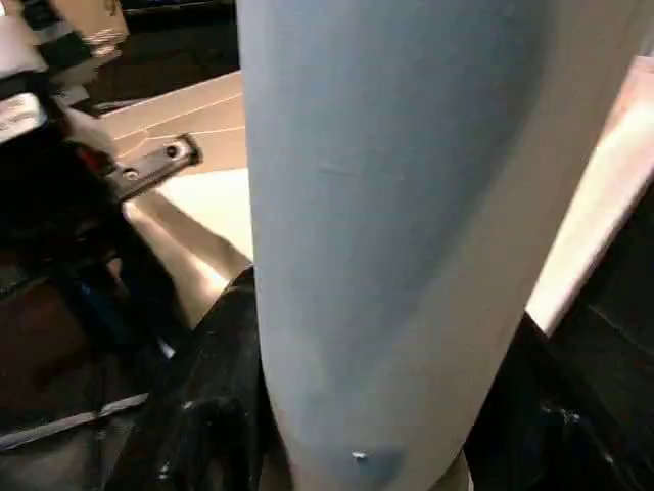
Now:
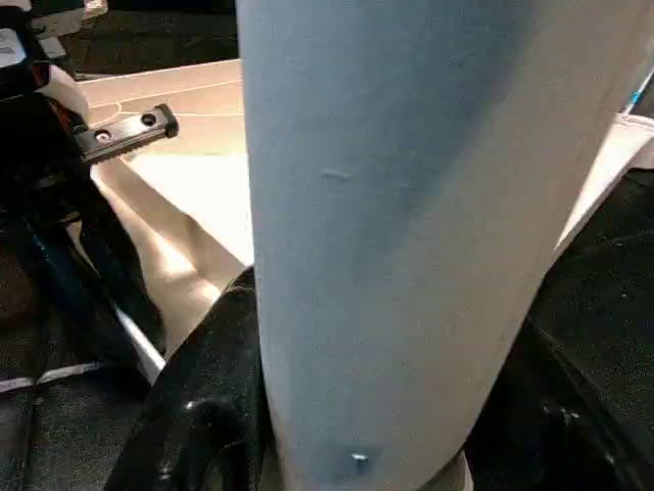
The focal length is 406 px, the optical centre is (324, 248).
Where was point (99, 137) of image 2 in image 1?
[128, 176]
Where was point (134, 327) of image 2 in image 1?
hidden
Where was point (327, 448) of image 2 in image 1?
moved
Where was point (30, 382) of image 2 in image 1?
[92, 416]
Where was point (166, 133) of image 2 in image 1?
[191, 161]
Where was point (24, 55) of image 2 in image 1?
[44, 117]
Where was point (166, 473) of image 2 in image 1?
on the gripper
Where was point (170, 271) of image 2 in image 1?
[211, 293]
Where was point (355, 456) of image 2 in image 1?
moved
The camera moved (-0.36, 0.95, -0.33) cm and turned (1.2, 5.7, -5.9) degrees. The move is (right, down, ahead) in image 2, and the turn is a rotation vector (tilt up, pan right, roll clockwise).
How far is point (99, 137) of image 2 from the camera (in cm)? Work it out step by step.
In image 1: (128, 176)
Lens distortion: small
Corrected for the turn = (128, 176) rotated by (-1.2, -5.7, 5.9) degrees = (85, 158)
Disparity in y = 158 − 137 = 21 px
Pixels from centre = 158 − 248 = -90 px
Depth = (focal length × move down − pixels from centre × move ahead) ÷ disparity = (406 × 0.95 − (-90) × (-0.33)) ÷ 21 = (385.7 − 29.7) ÷ 21 = 356 ÷ 21 = 17.0 cm
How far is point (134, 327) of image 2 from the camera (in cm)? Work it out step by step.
In image 1: hidden, so can't triangulate
Estimated depth ≈ 15.7 cm
